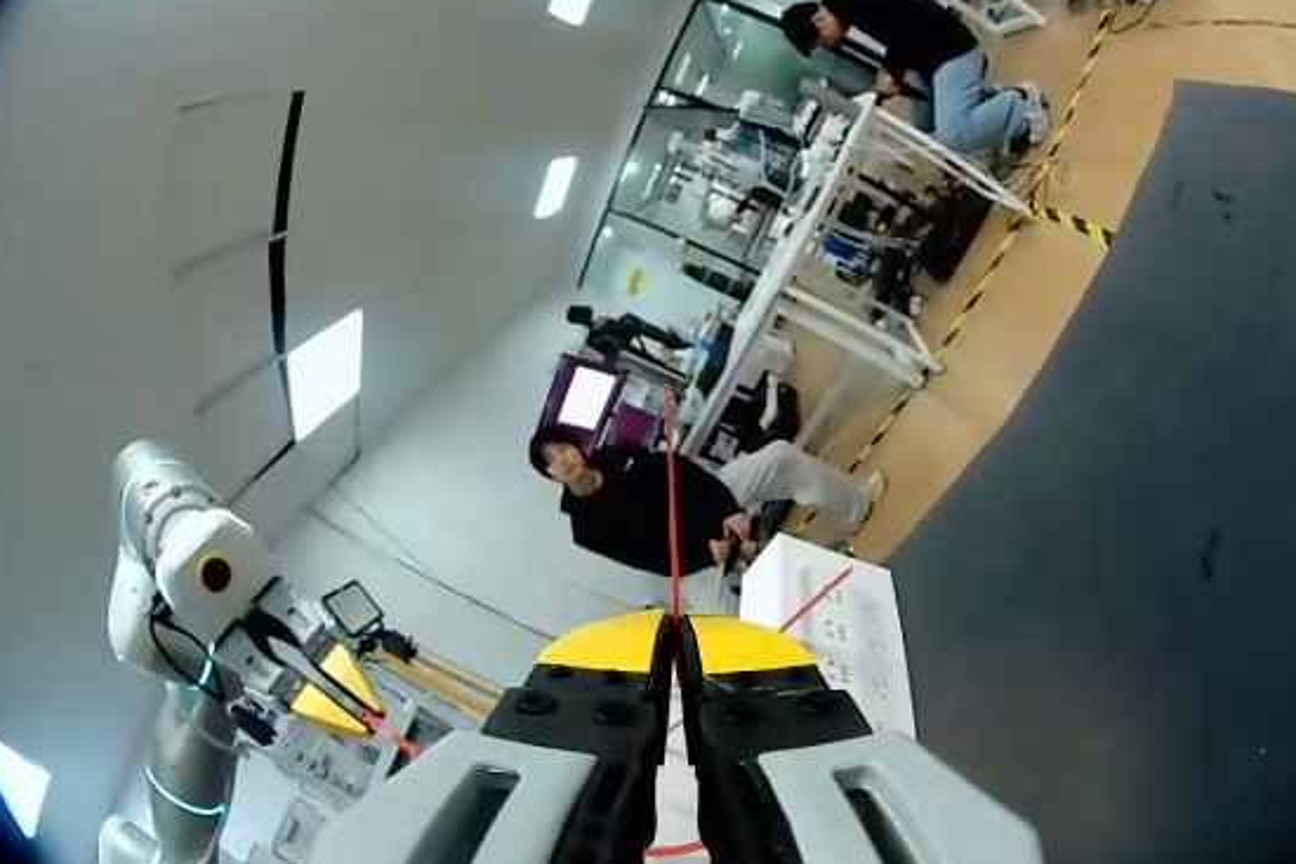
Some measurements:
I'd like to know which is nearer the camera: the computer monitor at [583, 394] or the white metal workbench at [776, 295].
The white metal workbench.
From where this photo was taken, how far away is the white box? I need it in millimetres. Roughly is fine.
~291 mm.
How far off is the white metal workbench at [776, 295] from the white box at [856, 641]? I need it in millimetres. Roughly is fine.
~1528 mm.
